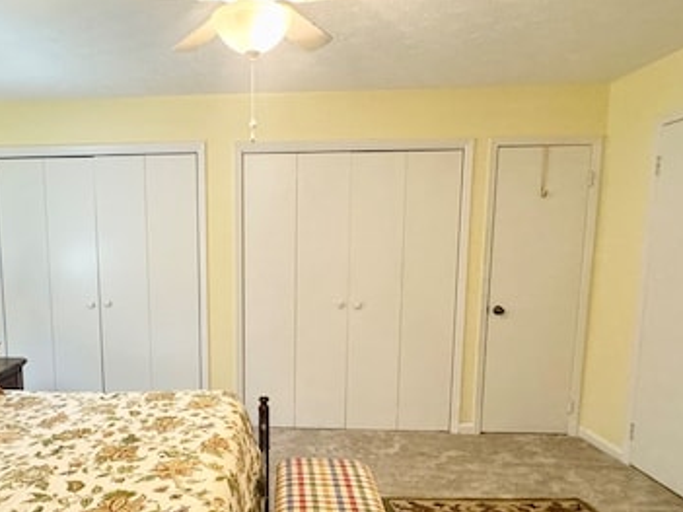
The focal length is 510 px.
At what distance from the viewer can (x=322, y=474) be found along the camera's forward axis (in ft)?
6.24

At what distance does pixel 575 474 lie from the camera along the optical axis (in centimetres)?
330

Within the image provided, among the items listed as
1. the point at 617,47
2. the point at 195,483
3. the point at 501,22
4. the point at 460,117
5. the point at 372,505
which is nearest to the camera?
the point at 195,483

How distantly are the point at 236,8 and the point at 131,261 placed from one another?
244 cm

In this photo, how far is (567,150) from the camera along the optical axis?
389cm

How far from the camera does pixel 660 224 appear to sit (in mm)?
3377

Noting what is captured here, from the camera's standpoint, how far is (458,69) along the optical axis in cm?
341

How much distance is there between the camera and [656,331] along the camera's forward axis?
3.34 meters

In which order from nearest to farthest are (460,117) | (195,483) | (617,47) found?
(195,483) → (617,47) → (460,117)

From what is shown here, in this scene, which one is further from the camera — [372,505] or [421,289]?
[421,289]

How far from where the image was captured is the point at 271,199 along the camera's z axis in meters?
3.70

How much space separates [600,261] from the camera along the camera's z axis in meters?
3.89

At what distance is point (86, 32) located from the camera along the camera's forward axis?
238 cm

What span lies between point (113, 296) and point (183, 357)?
2.29ft

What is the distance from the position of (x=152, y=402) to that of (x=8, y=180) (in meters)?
2.38

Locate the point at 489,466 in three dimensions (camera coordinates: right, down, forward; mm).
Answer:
(885, 1330, 3323)

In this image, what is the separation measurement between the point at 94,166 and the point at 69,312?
3.63ft

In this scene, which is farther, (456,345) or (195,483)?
(456,345)

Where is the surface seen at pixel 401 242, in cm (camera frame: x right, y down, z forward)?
(38, -7, 381)

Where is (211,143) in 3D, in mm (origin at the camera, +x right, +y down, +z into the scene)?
(-959, -797, 3638)

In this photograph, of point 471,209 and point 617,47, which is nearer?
point 617,47

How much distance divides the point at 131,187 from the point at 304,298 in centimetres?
150

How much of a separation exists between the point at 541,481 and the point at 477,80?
2505mm
